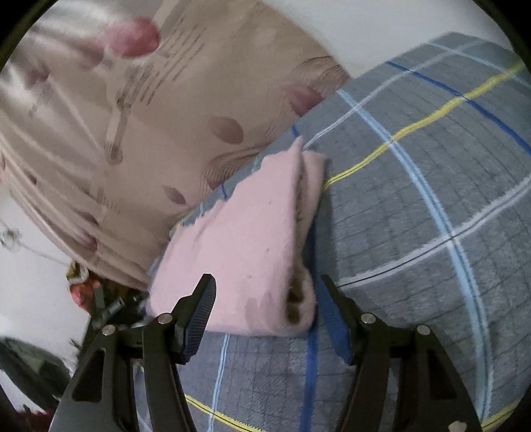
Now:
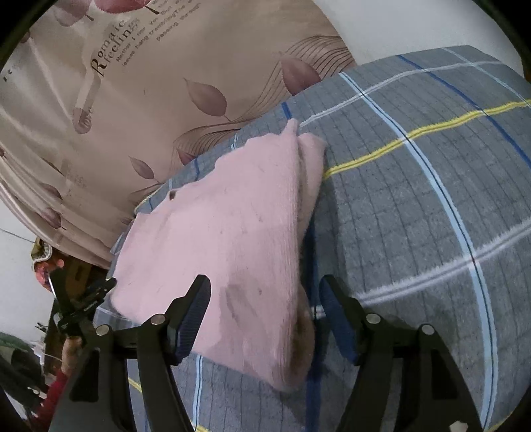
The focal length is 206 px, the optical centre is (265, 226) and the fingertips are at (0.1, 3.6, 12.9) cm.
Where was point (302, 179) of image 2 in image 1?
[303, 189]
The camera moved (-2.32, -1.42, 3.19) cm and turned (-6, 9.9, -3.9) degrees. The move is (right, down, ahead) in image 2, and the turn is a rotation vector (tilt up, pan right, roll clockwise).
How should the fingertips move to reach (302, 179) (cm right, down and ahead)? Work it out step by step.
Match in image 1: (303, 189)
Lens distortion: small
With the camera's turn undone = (303, 189) rotated by (6, -9.9, 3.9) degrees = (271, 169)
Disparity in x = 271 - 302 = -31 px
Pixels from centre = 271 - 265 = 6 px
Depth = (focal length * move right - pixels from centre * move ahead) / disparity = (206 * (-2.32) - 6 * 3.19) / (-31) = (-477.92 - 19.14) / (-31) = -497.06 / (-31) = 16.0 cm
Right of the camera = (x - centre x) * depth / focal length = (302 - 265) * 16.0 / 206 = 2.9 cm
Down from the camera = (y - centre y) * depth / focal length = (179 - 226) * 16.0 / 206 = -3.7 cm
Offset = (right, down, depth) - fingertips = (2.9, -3.7, 16.0) - (0.1, 3.6, 12.9) = (2.8, -7.3, 3.1) cm
Would closing now pinch that exact spot? no
